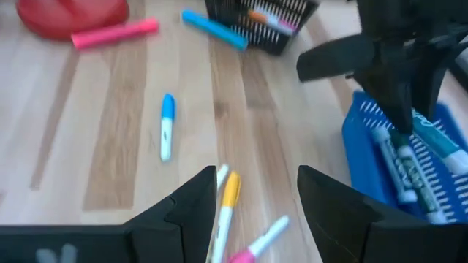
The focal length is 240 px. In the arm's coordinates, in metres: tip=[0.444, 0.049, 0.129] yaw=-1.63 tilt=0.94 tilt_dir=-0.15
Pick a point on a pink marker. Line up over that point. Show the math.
Pink marker: pixel (107, 35)
Spot straight below the gripper: (228, 231)
Error right in the picture ≈ -0.177 m
Error up in the picture ≈ 0.252 m
Picture right, in the arm's axes = (cos(yaw), sin(yaw)) = (cos(-1.63), sin(-1.63)) = (-0.059, -0.998)
Picture up, in the arm's axes = (-sin(yaw), cos(yaw)) = (0.998, -0.059)
Move = error right × picture right + error up × picture up = -0.177 × (-0.059, -0.998) + 0.252 × (0.998, -0.059) = (0.262, 0.162) m
Goal = tip + move = (0.444, 0.049) + (0.262, 0.162) = (0.706, 0.211) m
Length of the move = √(0.262² + 0.162²) = 0.308 m
Already lined up (within 0.02 m)? 0.308 ≥ 0.02, so no
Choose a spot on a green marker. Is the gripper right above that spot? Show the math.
Green marker: pixel (428, 201)
Spot straight below the gripper: (228, 231)
Error right in the picture ≈ 0.207 m
Error up in the picture ≈ 0.030 m
Picture right, in the arm's axes = (cos(yaw), sin(yaw)) = (cos(-1.63), sin(-1.63)) = (-0.059, -0.998)
Picture up, in the arm's axes = (-sin(yaw), cos(yaw)) = (0.998, -0.059)
Move = error right × picture right + error up × picture up = 0.207 × (-0.059, -0.998) + 0.030 × (0.998, -0.059) = (0.018, -0.208) m
Goal = tip + move = (0.444, 0.049) + (0.018, -0.208) = (0.462, -0.159) m
Length of the move = √(0.018² + (-0.208)²) = 0.209 m
Lined up (within 0.02 m)? 0.209 ≥ 0.02, so no
